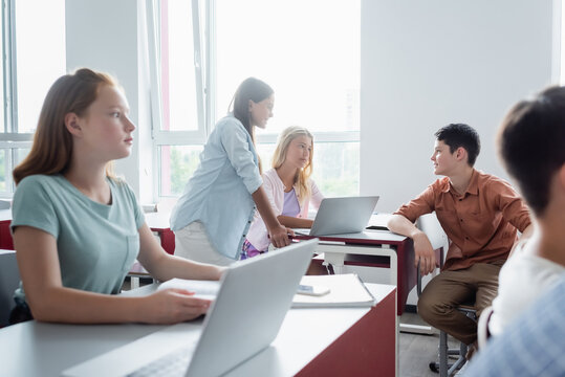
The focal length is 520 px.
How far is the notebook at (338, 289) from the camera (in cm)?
126.1
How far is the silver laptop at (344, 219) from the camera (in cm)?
244.7
